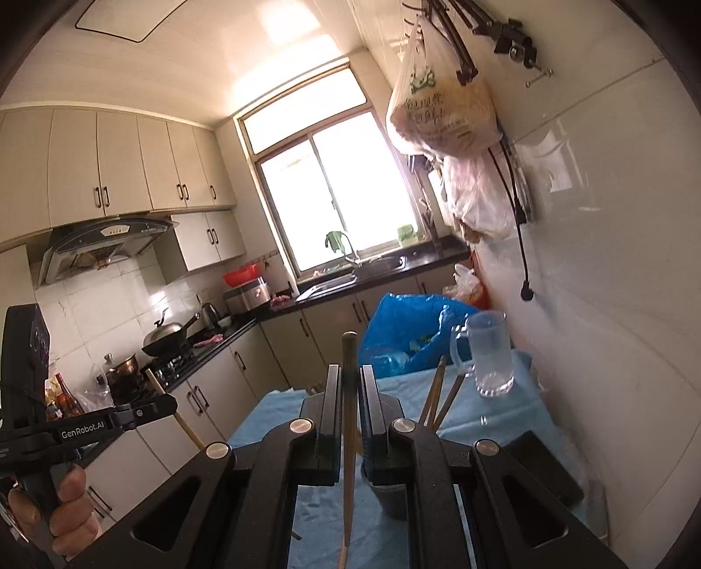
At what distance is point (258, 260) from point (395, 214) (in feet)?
4.07

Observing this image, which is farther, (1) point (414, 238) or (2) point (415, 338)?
(1) point (414, 238)

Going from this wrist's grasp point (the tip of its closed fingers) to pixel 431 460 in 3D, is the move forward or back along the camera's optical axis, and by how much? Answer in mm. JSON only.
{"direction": "back", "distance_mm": 67}

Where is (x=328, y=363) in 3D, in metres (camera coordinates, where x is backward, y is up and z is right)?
(-1.804, -0.407, -0.117)

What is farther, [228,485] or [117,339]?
[117,339]

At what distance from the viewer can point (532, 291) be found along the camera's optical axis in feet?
1.91

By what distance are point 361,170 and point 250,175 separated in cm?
97.2

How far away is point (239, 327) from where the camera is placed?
1770 millimetres

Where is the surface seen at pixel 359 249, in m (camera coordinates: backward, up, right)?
(-2.172, 0.439, 0.110)

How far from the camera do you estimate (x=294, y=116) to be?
6.299 ft

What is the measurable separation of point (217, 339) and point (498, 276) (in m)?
1.53

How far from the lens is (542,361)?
609 mm

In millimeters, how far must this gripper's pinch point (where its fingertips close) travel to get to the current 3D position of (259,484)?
79

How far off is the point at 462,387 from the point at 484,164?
531mm

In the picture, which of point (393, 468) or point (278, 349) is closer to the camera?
point (393, 468)

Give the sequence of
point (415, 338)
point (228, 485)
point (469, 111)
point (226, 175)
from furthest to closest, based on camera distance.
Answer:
point (226, 175), point (415, 338), point (469, 111), point (228, 485)

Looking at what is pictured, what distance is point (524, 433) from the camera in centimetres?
31.8

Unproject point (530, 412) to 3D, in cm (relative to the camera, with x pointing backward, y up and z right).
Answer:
(-35.5, -18.9, 32.0)

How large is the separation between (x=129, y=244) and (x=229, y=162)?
1302mm

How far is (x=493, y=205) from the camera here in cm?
56.7

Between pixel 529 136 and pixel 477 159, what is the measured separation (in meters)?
0.23

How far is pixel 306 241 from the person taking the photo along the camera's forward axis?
2277 mm

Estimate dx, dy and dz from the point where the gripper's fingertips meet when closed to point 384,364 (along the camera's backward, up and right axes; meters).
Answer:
(-0.726, -0.162, 0.124)

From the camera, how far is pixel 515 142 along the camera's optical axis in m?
0.39

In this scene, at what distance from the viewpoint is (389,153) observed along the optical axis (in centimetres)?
185.5

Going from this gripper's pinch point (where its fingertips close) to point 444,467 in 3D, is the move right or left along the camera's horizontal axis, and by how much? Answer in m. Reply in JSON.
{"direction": "right", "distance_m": 0.025}

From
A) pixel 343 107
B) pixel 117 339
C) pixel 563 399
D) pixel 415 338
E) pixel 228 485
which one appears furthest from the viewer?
pixel 343 107
